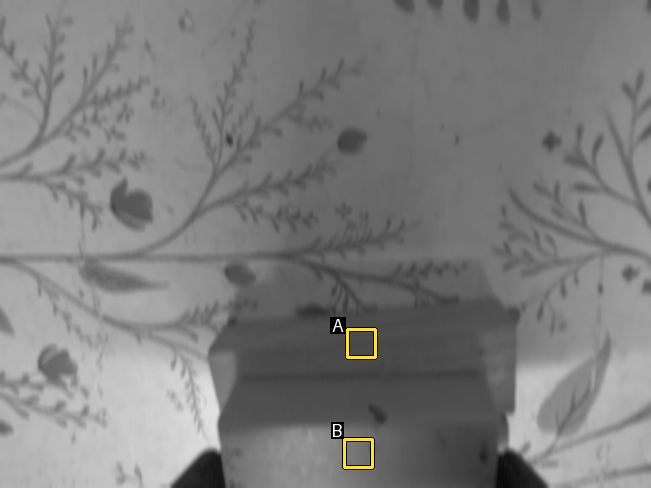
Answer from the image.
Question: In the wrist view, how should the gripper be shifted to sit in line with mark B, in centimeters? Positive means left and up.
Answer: 0.0, 1.2

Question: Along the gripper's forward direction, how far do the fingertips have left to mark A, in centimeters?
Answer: 1.3

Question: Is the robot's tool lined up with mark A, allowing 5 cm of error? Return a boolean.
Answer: True

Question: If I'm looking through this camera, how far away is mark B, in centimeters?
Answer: 8.5

